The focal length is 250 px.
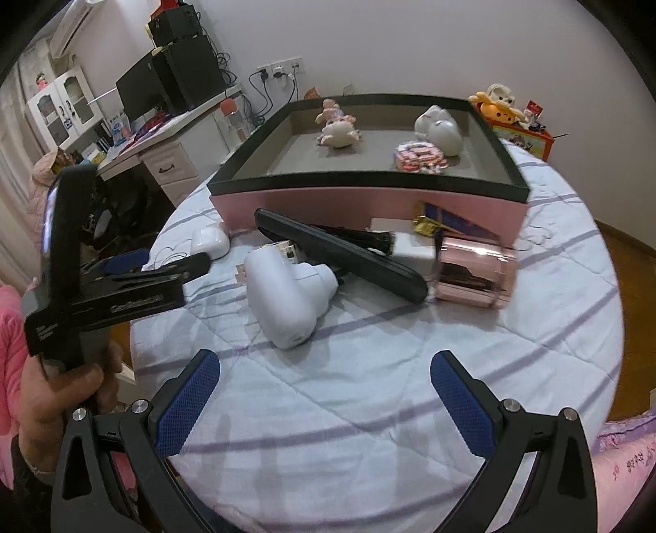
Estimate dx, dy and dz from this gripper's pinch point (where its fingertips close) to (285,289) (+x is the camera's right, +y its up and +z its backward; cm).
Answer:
(-2.2, 3.1, -1.3)

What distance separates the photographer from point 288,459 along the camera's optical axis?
0.122 m

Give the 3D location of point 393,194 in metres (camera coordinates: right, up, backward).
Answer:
(0.052, 0.063, -0.174)

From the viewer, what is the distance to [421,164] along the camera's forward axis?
22.3 centimetres

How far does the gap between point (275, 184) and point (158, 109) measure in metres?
1.619

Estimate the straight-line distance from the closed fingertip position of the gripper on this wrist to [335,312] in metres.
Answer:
0.049

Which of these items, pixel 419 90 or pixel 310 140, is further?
pixel 419 90

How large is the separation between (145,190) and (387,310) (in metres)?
1.854

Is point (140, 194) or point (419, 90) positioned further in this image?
point (140, 194)

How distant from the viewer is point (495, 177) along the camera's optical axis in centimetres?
19.6

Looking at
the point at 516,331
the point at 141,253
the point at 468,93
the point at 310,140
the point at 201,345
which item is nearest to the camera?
the point at 516,331

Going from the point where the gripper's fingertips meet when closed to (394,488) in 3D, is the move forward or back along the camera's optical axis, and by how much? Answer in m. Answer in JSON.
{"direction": "back", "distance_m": 0.028}

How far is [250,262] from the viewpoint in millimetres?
148

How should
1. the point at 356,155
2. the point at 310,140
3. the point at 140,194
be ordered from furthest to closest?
the point at 140,194
the point at 310,140
the point at 356,155

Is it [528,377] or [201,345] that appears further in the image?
[201,345]

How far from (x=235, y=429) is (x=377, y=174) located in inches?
7.84

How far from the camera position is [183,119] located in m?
0.748

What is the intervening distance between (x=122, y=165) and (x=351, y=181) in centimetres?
139.5

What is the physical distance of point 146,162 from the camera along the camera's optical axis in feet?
2.859

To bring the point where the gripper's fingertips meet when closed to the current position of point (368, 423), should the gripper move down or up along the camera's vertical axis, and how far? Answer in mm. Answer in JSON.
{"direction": "down", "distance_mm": 46}

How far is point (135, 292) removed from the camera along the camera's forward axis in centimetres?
12.4

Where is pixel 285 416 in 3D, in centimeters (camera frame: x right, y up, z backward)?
(-2.3, -8.4, -13.9)

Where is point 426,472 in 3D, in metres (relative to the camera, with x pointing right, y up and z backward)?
(0.058, -0.107, -0.102)

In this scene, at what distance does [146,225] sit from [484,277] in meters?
2.002

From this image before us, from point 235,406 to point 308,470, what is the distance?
0.213 ft

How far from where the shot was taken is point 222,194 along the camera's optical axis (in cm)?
21.7

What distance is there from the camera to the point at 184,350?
0.179 metres
